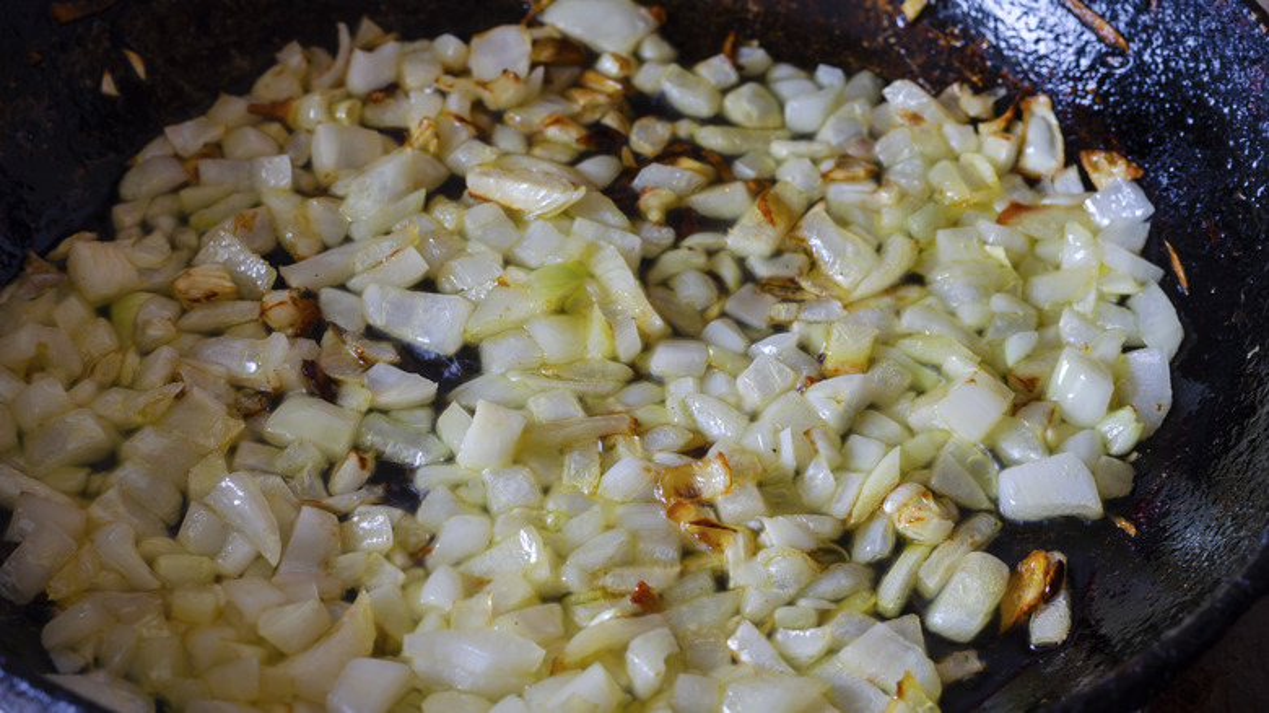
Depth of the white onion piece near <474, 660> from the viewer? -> 28.2 cm, roughly.
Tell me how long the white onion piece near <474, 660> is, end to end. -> 2.2 cm.
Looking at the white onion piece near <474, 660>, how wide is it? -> The white onion piece near <474, 660>: about 1.0 cm.
